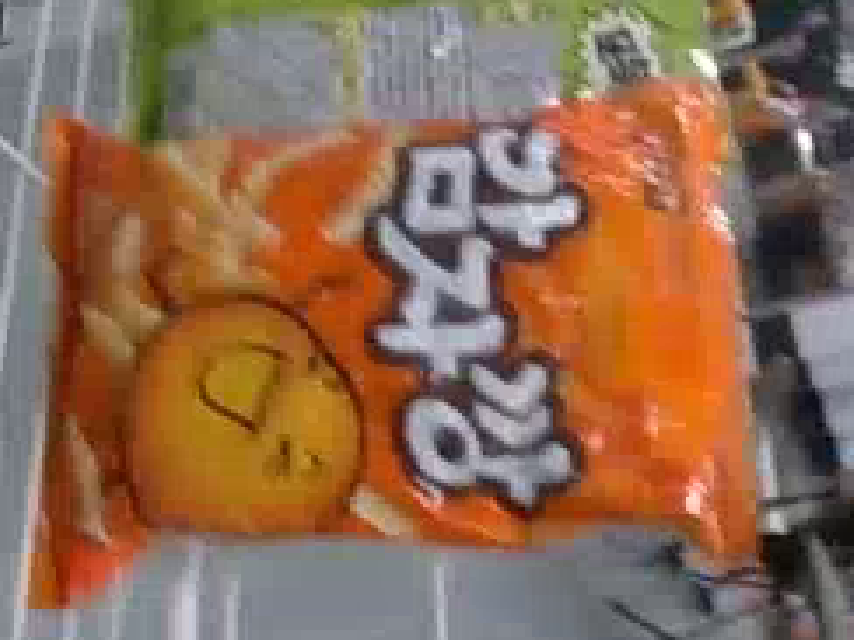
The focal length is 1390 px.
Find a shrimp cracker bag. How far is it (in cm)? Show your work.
Position in the image: (435, 330)
Opposite edges: (55, 363), (736, 317)
Apparent size = √((736 − 55)² + (363 − 317)²) = 683 px
Actual size ≈ 21.5 cm
Distance = focal length × actual size ÷ apparent size = 1390 × 21.5 ÷ 683 = 43.8 cm
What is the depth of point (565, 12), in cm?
49.6
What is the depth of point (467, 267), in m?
0.42
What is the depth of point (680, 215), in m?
0.44
